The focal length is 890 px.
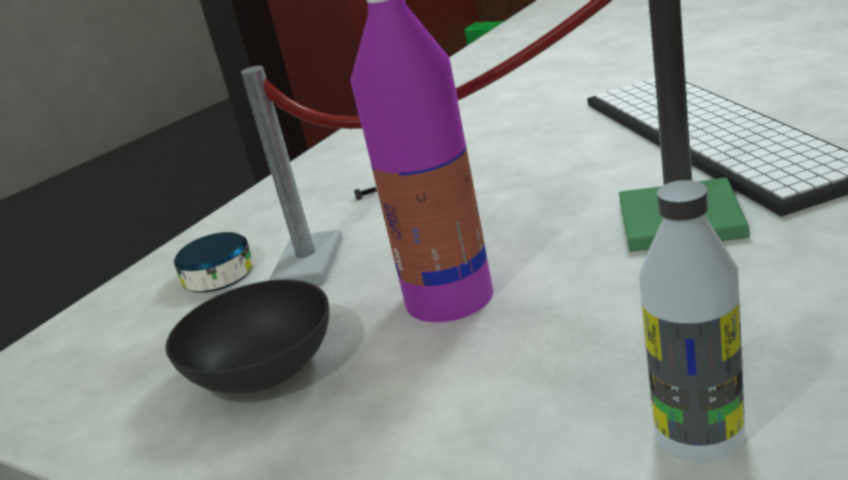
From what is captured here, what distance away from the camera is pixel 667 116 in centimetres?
85.5

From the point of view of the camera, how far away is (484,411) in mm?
705

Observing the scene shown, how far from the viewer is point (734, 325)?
1.869 feet

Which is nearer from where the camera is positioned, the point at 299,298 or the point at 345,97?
the point at 299,298

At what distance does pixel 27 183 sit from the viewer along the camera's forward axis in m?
3.915

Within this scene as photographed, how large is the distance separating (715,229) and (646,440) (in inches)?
11.57

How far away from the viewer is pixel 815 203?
34.89 inches

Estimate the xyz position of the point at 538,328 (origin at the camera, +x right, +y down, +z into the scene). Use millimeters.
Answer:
(102, 79, 793)

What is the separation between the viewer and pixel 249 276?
99.8 cm

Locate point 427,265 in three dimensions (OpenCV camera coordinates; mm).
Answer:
(3, 23, 807)

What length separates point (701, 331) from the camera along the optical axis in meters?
0.561

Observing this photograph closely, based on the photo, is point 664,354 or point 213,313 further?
point 213,313

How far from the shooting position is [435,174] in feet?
2.518

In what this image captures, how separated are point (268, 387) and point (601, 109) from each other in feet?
2.172

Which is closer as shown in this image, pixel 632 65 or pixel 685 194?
pixel 685 194

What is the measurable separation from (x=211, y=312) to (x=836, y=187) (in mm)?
629

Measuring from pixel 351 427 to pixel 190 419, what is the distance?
0.154 m
